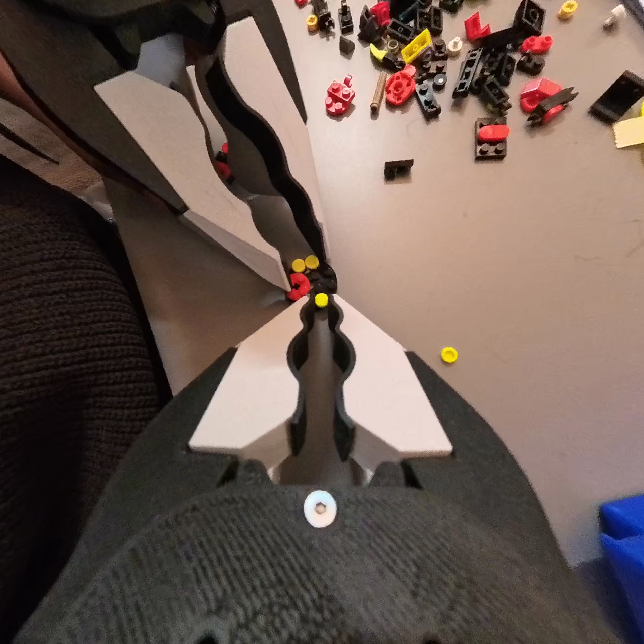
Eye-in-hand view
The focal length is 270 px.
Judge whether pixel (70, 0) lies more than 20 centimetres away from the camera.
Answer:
no
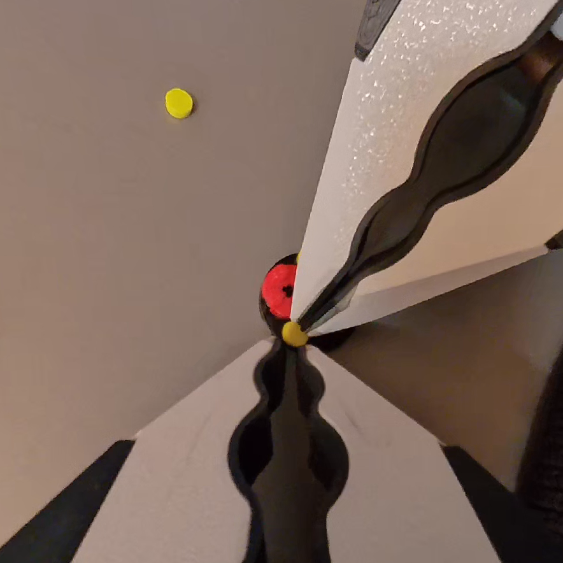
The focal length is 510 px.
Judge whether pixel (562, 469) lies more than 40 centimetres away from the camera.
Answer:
no
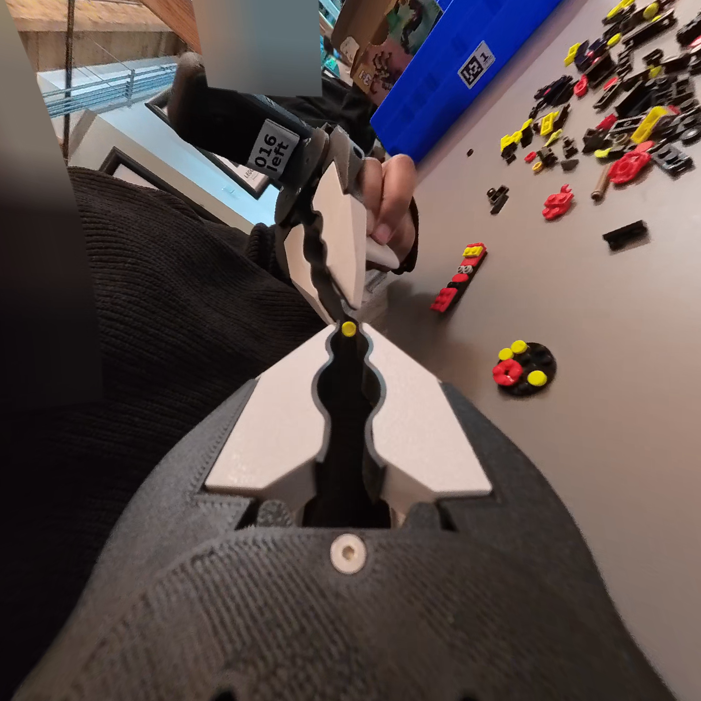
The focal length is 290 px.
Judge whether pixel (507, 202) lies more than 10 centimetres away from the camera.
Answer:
yes
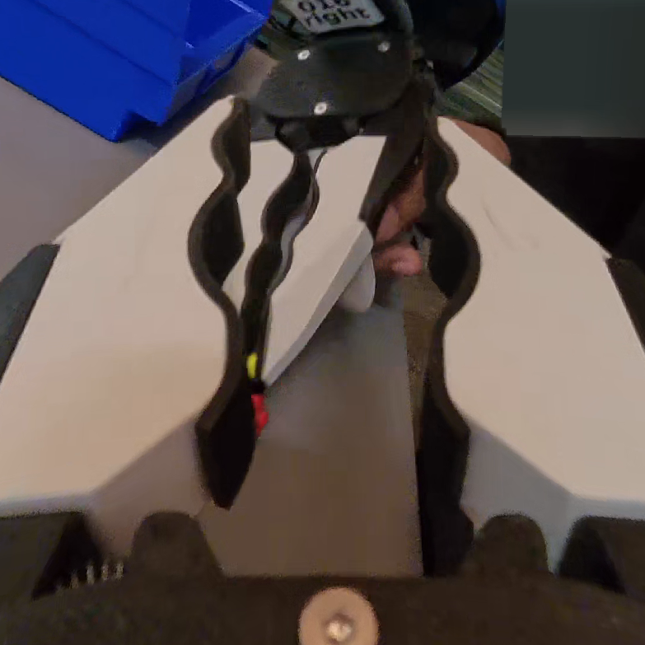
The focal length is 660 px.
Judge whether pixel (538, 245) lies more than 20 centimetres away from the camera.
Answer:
no
